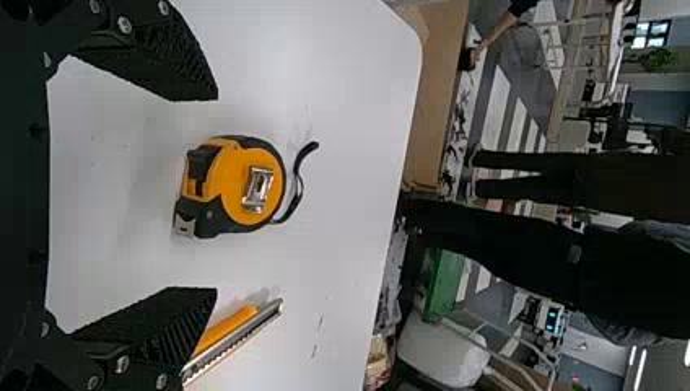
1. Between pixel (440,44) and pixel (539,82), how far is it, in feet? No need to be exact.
~11 feet
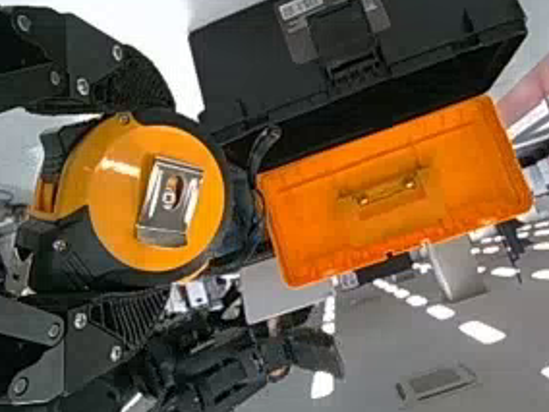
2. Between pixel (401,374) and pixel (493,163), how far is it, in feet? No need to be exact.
~16 feet
